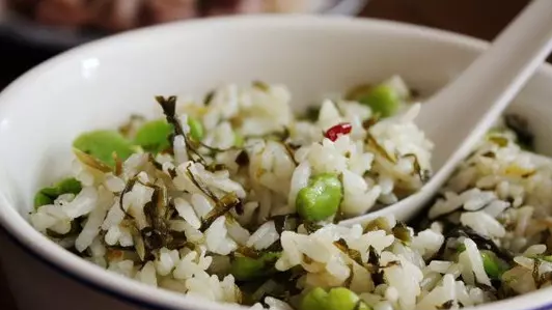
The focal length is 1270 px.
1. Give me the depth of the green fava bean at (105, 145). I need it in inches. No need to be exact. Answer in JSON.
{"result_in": 12}
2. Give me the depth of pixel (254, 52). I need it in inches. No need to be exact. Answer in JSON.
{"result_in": 14}
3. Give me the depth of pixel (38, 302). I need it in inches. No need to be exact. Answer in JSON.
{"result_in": 10}
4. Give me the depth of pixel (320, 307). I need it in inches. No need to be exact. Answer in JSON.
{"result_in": 10}
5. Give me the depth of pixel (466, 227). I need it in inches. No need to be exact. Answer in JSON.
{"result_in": 11}
